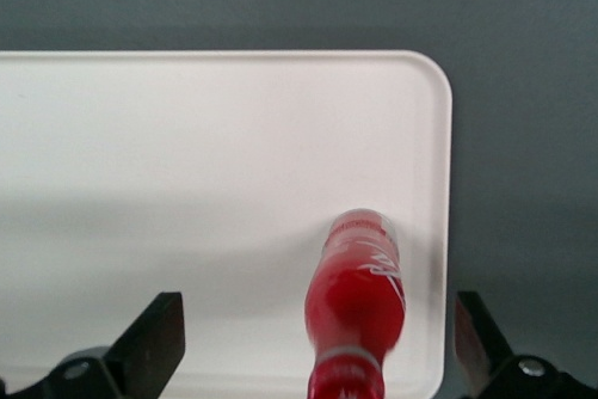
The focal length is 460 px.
The arm's lateral step to align the jaws with the coke bottle @ (x=357, y=290) is 16 mm right.
Horizontally, the pale pink tray @ (x=136, y=166) is offset from the gripper to the left.
